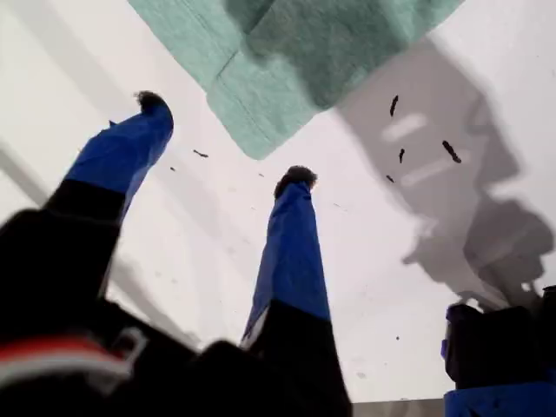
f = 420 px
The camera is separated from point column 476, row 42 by 6.2 inches.
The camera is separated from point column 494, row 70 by 6.4 inches.
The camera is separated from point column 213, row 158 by 9.4 inches.
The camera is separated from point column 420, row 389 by 12.3 inches.
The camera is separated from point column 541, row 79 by 6.3 inches.
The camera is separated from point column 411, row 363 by 11.6 inches.
